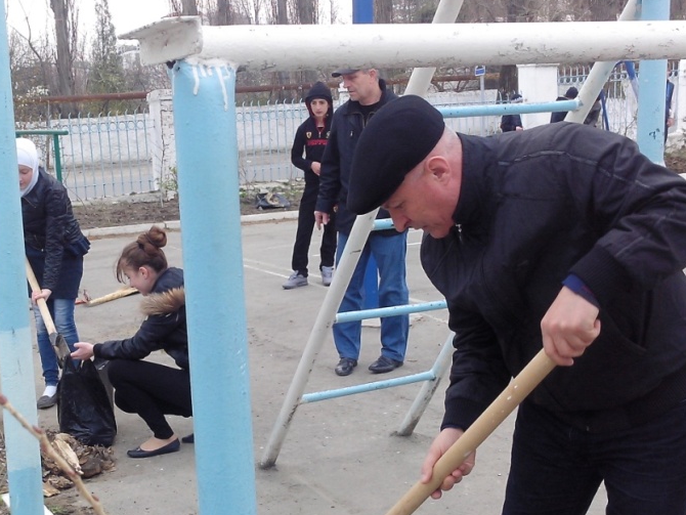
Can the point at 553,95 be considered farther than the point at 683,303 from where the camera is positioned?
Yes

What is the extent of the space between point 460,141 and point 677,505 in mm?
907

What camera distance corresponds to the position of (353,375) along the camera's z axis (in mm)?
5688

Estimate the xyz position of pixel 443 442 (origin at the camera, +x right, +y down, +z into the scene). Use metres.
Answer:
(0.23, 0.42, 2.21)

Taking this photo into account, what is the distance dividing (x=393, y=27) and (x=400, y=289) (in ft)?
13.0

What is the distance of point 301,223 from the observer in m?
8.45

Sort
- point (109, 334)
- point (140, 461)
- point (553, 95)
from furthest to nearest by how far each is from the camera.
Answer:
point (553, 95) > point (109, 334) > point (140, 461)

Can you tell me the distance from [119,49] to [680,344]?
2557 cm

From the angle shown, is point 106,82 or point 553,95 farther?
point 106,82

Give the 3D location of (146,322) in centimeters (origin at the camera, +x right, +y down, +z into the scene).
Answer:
(-94, 31, 462)

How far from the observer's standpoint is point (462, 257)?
7.08ft

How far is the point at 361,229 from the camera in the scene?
348 cm

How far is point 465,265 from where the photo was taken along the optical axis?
84.6 inches

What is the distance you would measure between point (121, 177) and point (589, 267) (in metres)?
14.8

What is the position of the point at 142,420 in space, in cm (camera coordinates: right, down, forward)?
(-106, 86, 506)

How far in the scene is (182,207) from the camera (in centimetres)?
139

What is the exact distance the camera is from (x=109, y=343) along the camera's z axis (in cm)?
467

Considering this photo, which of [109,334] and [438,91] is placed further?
[438,91]

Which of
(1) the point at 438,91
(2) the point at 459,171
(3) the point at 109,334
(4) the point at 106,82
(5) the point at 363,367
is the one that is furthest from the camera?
(4) the point at 106,82

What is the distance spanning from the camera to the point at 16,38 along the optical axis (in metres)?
24.0

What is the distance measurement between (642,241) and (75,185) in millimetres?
14761

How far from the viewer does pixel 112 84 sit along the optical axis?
25.4 metres

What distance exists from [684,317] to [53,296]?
4191mm
